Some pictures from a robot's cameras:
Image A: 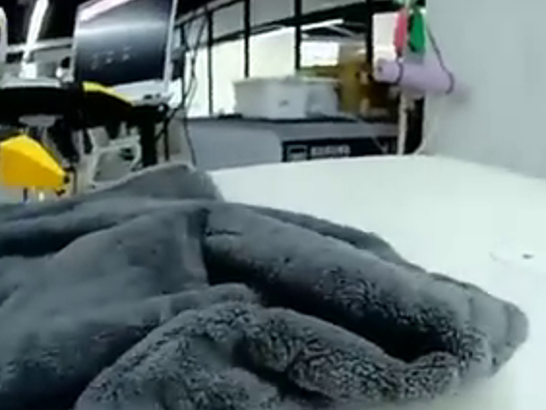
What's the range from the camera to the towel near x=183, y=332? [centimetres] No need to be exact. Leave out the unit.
11
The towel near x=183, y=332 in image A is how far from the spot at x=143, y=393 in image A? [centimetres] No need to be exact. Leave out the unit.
2
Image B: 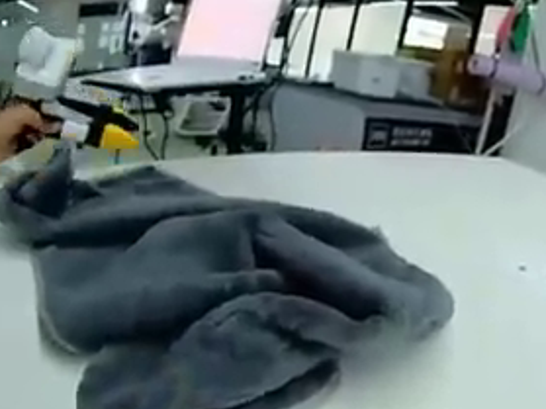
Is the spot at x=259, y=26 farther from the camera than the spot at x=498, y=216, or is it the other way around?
spot at x=259, y=26
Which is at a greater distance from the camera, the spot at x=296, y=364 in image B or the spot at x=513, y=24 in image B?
spot at x=513, y=24 in image B
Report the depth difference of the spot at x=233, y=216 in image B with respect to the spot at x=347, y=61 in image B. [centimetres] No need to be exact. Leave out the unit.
-219
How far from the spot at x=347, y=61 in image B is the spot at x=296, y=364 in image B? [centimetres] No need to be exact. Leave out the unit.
251
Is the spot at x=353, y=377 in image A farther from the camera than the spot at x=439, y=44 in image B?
nope
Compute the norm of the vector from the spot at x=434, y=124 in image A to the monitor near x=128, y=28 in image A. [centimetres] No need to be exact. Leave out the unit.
231
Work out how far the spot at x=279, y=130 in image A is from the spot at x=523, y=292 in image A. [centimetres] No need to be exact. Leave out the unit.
201
